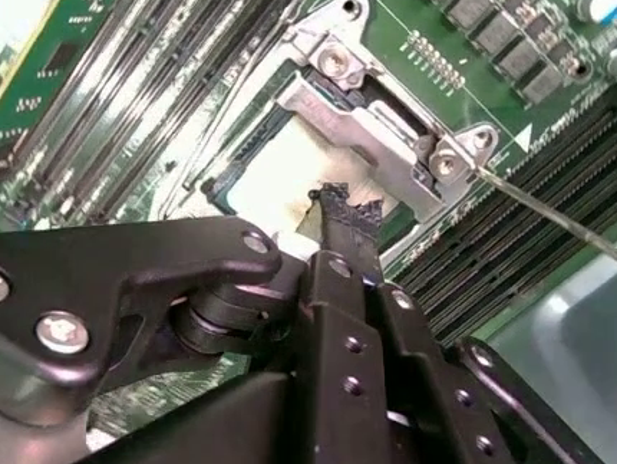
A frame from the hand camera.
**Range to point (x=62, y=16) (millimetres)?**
132 mm.

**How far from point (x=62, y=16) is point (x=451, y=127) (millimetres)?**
111 mm.

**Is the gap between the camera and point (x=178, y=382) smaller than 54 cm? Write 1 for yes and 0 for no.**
1

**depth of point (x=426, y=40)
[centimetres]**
16.4 cm.

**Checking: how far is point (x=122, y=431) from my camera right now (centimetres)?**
23.6 cm.

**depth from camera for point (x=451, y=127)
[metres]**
0.176 m.

